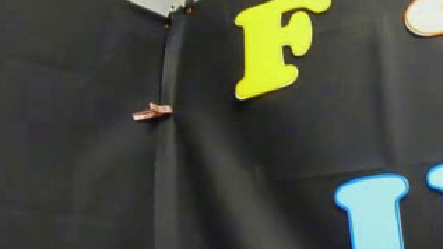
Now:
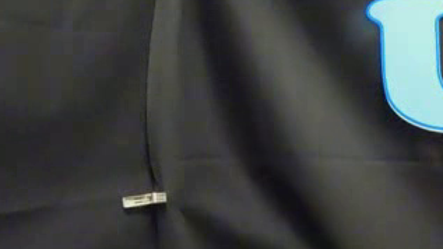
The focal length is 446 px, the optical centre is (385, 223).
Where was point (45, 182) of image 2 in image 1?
out of view
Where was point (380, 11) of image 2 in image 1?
[346, 198]
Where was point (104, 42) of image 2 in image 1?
[112, 226]
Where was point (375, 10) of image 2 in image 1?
[341, 196]
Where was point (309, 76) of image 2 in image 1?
out of view
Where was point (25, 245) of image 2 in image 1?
out of view
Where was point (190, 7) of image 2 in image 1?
[186, 191]
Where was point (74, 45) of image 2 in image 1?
[86, 230]
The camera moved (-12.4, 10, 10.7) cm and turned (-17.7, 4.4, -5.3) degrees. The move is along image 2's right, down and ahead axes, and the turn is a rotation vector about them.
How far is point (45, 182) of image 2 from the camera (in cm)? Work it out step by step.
Match in image 1: out of view, so can't triangulate
Depth ≈ 65.8 cm
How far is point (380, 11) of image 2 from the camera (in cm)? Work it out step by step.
Match in image 1: (346, 198)
Lens distortion: too large to triangulate
Depth ≈ 75.3 cm
